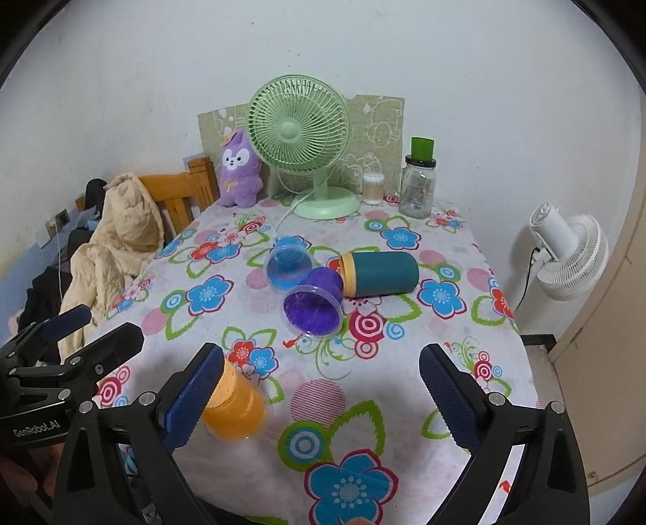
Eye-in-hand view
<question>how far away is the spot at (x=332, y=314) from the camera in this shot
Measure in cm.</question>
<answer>~32.8 cm.</answer>
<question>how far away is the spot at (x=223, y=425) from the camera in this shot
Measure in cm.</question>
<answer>~18.5 cm.</answer>
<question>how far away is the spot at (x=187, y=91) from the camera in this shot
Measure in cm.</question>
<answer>~52.6 cm.</answer>
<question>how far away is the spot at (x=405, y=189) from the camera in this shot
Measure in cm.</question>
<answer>~52.9 cm.</answer>
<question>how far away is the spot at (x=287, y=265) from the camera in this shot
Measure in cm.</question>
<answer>~41.5 cm.</answer>
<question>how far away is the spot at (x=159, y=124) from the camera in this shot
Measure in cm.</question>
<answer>~59.9 cm.</answer>
